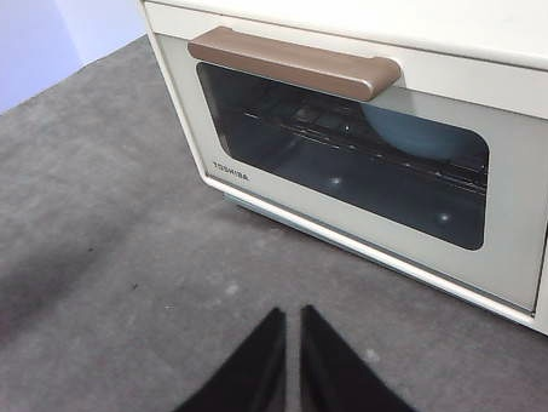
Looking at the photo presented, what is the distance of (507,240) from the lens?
30.1cm

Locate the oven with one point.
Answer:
(402,108)

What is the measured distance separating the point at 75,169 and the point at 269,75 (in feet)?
1.225

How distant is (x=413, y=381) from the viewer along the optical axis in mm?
346

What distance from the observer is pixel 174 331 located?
411 mm

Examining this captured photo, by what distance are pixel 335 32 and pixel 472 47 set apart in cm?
7.7

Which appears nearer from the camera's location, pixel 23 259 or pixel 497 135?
pixel 497 135

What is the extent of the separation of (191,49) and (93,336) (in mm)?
229

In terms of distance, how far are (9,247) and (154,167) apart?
15.7 cm

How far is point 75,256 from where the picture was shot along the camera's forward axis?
49.8cm

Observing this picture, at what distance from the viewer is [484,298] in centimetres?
34.4

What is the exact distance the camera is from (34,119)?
72.1 centimetres

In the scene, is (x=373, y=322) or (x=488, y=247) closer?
(x=488, y=247)

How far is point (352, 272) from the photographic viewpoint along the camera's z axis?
1.384ft

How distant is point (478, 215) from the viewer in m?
0.304

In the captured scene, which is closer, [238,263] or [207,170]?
[238,263]

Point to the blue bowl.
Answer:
(415,133)

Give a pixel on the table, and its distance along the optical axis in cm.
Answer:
(76, 265), 48.7 cm

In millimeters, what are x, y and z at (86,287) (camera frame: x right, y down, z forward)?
(-157, 68, 465)

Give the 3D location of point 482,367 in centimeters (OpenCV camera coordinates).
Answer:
(13.1, 10.2, 34.3)
